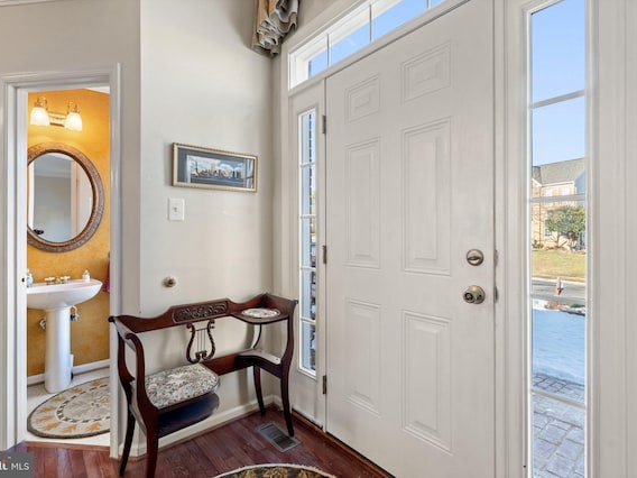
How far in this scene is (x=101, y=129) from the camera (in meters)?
2.96

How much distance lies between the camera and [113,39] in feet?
5.97

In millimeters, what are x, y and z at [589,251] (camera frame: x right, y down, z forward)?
(837, 40, 1045)

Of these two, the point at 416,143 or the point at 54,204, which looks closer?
the point at 416,143

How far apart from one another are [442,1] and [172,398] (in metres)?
2.09

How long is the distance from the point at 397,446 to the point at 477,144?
1399mm

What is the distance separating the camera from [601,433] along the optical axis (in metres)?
1.02

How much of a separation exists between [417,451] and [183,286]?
148 cm

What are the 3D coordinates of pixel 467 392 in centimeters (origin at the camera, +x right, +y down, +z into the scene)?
(59, 61, 134)

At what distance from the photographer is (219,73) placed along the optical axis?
2.10m

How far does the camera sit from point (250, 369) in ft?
7.50

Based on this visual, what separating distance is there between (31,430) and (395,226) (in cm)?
249

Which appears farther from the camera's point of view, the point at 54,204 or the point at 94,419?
the point at 54,204

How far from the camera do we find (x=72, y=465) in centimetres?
174

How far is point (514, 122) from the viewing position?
1193 mm

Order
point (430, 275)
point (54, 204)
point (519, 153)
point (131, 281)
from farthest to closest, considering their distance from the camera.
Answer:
1. point (54, 204)
2. point (131, 281)
3. point (430, 275)
4. point (519, 153)

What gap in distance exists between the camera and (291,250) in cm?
222

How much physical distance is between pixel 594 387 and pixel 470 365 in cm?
39

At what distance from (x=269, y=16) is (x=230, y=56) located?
13.6 inches

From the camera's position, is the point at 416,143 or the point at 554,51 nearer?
the point at 554,51

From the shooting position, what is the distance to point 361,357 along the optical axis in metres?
1.78

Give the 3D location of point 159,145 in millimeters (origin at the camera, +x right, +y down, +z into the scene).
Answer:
(-887, -524, 1862)

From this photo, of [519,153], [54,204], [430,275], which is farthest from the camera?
[54,204]
